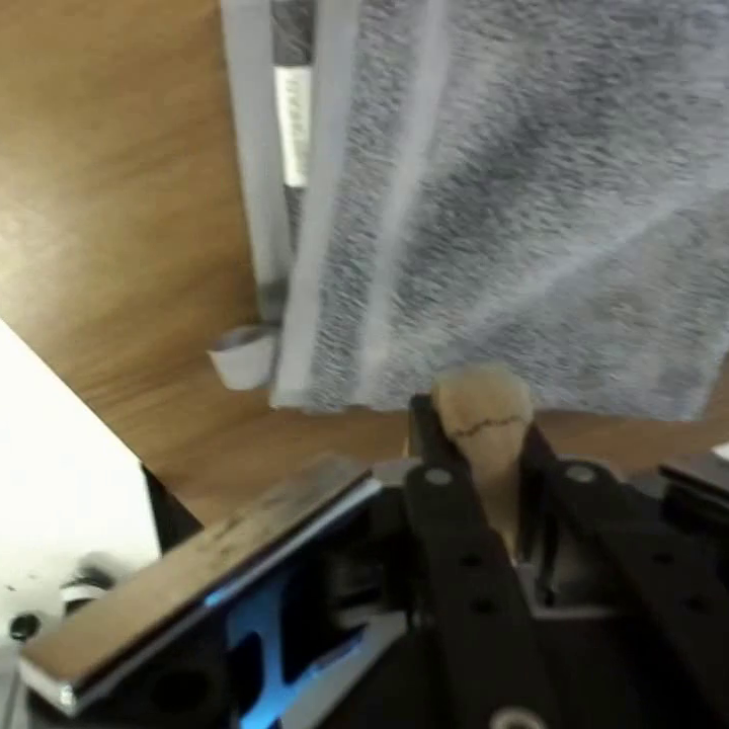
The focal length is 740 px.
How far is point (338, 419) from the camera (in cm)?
32.4
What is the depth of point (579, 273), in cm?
26.6
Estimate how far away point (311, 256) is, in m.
0.268
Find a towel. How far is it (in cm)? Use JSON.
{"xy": [577, 150], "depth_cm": 23.8}
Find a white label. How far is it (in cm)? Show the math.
Position in the image: (290, 74)
Edge pixels: (292, 67), (292, 186)
Size in pixels = 186 − 67 = 119 px
Actual size ≈ 4.0 cm
Depth = focal length × actual size / size in pixels = 740 × 4.0 / 119 = 24.9 cm
